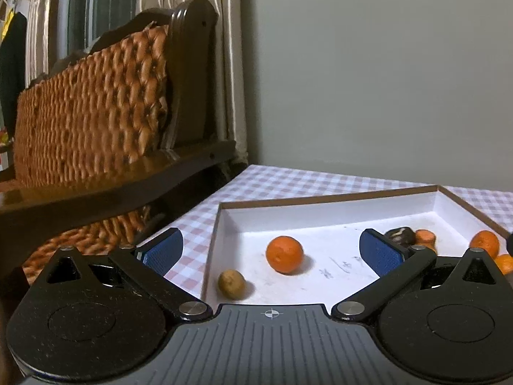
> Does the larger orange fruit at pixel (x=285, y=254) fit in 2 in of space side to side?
yes
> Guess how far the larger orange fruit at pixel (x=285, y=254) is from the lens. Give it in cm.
approx. 25.4 cm
